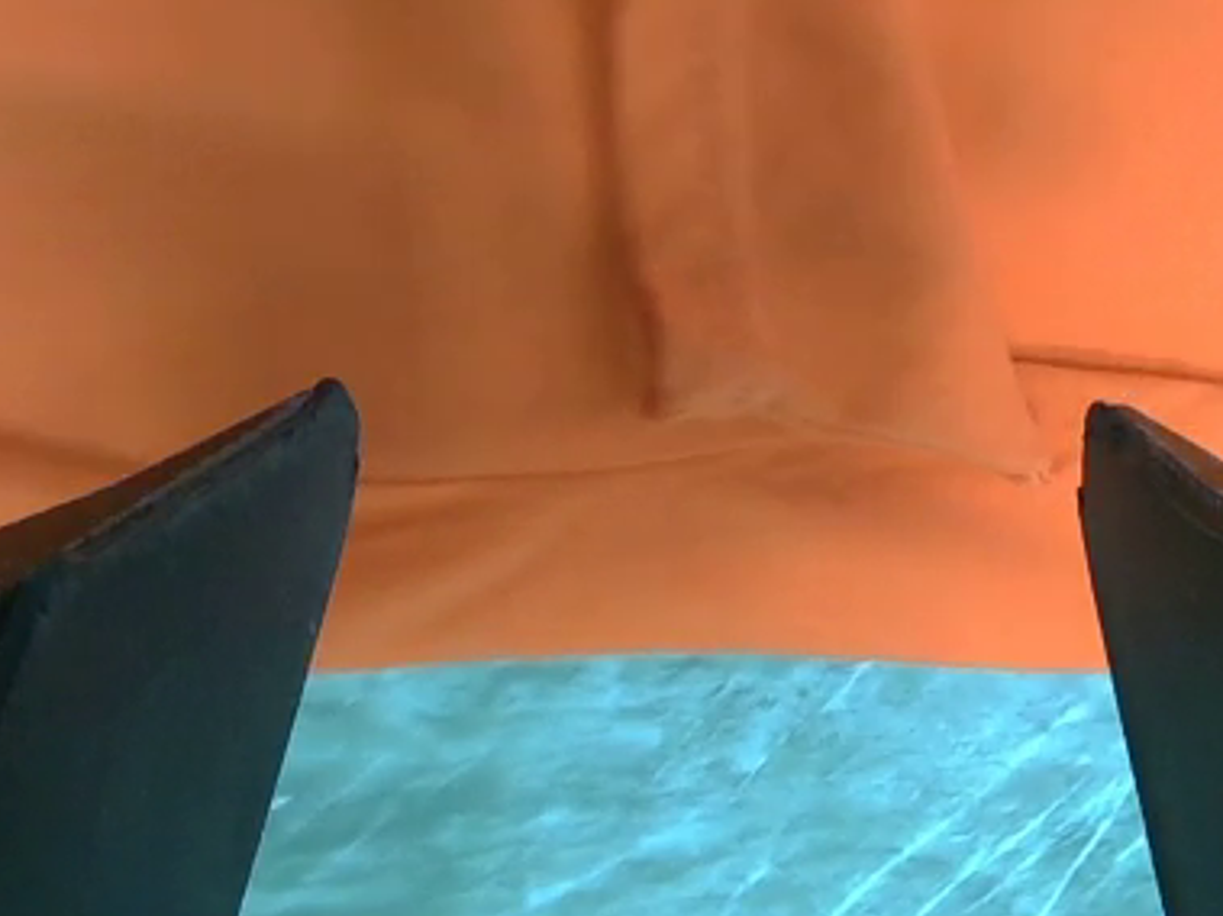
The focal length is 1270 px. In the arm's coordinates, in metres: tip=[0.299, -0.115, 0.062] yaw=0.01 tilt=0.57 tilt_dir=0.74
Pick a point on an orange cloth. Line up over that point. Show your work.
Orange cloth: at (750, 1)
Where the gripper would land: (576, 237)
Error right in the picture ≈ 0.027 m
Error up in the picture ≈ 0.034 m
Picture right, in the arm's axes = (cos(yaw), sin(yaw)) = (cos(0.01), sin(0.01)) = (1.000, 0.010)
Picture up, in the arm's axes = (-sin(yaw), cos(yaw)) = (-0.010, 1.000)
Move = error right × picture right + error up × picture up = 0.027 × (1.000, 0.010) + 0.034 × (-0.010, 1.000) = (0.027, 0.034) m
New position = tip + move = (0.299, -0.115) + (0.027, 0.034) = (0.326, -0.081) m
Distance to move = √(0.027² + 0.034²) = 0.043 m
Lined up before moving (within 0.02 m)? 0.043 ≥ 0.02, so no
